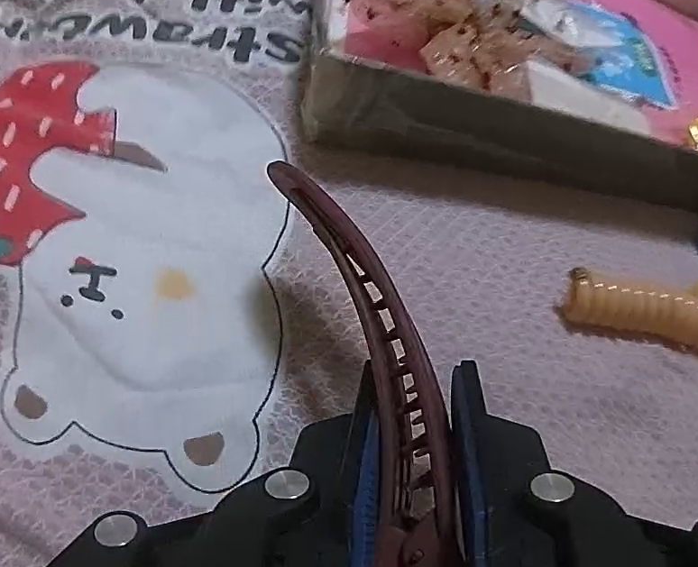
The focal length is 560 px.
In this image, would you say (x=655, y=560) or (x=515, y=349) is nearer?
(x=655, y=560)

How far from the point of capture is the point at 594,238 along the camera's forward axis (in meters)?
0.199

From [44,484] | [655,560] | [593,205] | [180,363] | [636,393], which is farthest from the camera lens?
[593,205]

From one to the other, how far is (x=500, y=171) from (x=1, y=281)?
0.177m

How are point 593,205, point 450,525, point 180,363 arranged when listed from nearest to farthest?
point 450,525 → point 180,363 → point 593,205

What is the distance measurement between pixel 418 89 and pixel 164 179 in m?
0.088

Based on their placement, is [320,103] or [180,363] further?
[320,103]

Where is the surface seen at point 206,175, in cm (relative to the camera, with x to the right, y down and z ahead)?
(-4.8, -3.5, 17.9)

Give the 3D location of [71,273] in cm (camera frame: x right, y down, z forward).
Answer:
(-8.0, -0.2, 14.5)

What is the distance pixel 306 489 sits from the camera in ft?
0.266

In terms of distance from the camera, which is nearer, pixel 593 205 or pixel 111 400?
pixel 111 400

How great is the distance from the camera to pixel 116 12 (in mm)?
207

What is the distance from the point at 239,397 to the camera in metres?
0.140

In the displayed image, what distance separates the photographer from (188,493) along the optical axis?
0.125 meters

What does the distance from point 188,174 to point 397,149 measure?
74 mm

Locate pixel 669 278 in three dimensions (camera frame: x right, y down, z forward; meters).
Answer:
(0.128, 0.000, 0.197)

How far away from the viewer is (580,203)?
20.7 centimetres

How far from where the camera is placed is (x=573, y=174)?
203mm

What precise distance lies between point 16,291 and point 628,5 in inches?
15.25

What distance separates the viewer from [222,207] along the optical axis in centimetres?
17.3

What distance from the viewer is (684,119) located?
0.257 m

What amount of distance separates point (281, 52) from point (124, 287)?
0.401ft

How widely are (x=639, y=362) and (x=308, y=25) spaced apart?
192 mm
